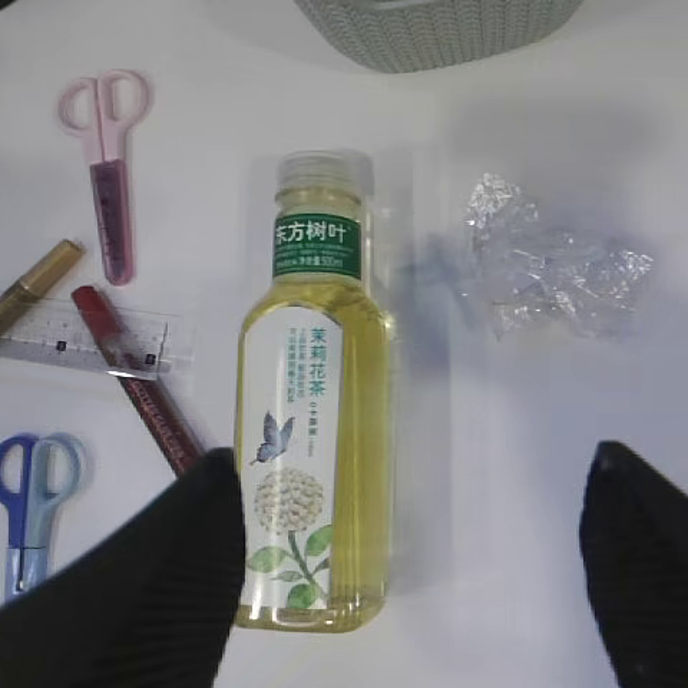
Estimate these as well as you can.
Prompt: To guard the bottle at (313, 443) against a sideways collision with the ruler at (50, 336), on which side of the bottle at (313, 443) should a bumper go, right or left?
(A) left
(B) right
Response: (A)

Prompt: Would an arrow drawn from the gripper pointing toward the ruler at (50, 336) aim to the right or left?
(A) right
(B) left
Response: (B)

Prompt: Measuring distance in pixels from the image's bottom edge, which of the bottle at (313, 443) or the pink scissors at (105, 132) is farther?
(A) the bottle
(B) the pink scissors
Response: (B)

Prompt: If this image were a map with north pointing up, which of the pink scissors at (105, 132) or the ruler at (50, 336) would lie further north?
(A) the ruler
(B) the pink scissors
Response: (B)

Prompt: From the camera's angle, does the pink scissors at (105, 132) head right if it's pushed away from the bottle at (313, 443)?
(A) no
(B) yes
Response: (A)

